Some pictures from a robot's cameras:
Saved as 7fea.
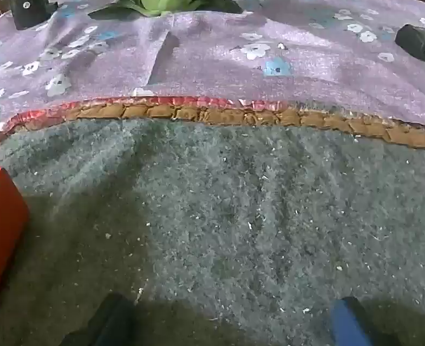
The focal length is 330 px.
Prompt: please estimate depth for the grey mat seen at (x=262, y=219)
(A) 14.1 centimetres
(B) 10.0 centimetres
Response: (A)

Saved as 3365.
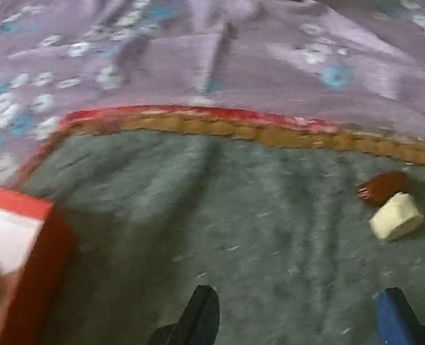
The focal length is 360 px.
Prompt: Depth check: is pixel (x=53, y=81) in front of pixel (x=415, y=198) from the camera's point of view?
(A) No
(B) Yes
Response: (A)

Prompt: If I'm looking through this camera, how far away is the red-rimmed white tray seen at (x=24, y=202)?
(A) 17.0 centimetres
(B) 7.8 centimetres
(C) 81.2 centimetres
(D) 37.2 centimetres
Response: (A)

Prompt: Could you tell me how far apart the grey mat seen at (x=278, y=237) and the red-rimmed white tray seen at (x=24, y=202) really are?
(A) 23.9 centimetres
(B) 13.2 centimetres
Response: (B)

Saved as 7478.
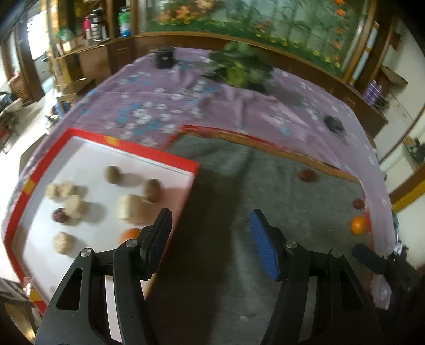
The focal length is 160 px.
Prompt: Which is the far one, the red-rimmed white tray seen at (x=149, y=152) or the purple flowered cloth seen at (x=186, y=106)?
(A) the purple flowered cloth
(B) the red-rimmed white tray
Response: (A)

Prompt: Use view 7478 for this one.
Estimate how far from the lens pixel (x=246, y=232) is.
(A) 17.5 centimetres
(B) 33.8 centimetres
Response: (A)

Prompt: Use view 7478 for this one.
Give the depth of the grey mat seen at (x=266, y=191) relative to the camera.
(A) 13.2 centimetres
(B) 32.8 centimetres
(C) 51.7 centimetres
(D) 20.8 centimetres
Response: (D)

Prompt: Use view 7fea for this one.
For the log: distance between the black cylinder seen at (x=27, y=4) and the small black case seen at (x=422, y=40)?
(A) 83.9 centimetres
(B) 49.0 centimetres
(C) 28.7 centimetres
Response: (B)

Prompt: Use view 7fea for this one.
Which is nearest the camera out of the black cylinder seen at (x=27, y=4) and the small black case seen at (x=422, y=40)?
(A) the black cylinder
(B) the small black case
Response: (B)

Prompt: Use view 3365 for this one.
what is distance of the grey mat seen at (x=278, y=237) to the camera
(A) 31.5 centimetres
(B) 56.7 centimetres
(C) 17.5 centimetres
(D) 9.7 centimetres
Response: (C)

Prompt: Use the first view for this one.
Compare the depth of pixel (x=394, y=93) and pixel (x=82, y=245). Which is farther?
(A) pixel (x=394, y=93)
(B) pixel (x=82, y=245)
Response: (A)

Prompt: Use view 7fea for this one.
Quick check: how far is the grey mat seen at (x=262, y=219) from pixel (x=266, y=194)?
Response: 1.4 centimetres

